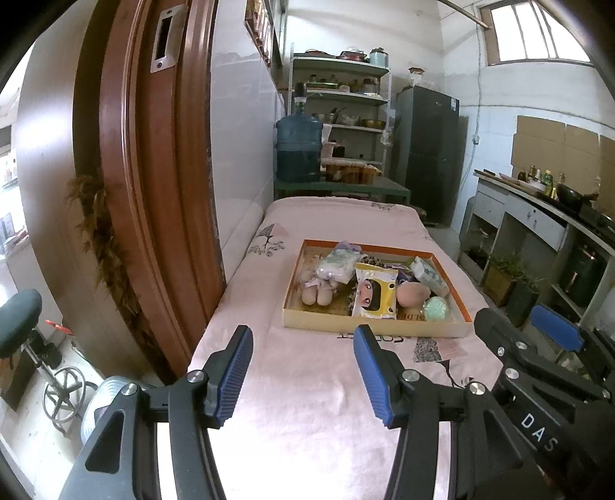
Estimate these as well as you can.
Could you estimate how far the spot at pixel (301,142) is from the camera (millimetres)? Answer in JSON.

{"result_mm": 1193}

depth from camera for the spot at pixel (246,211)
I need it in millimetres. Answer in JSON.

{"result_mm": 579}

Say which is more distant from the camera: the spot at pixel (339,123) or the spot at pixel (447,284). Answer in JSON.

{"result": "spot at pixel (339,123)"}

Which is nearer to the camera, would you say: the spot at pixel (296,73) or the spot at pixel (188,228)? Answer in JSON.

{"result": "spot at pixel (188,228)"}

Determine whether the spot at pixel (325,410) is located at a distance greater than 100 millimetres from the camera. Answer in JSON.

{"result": true}

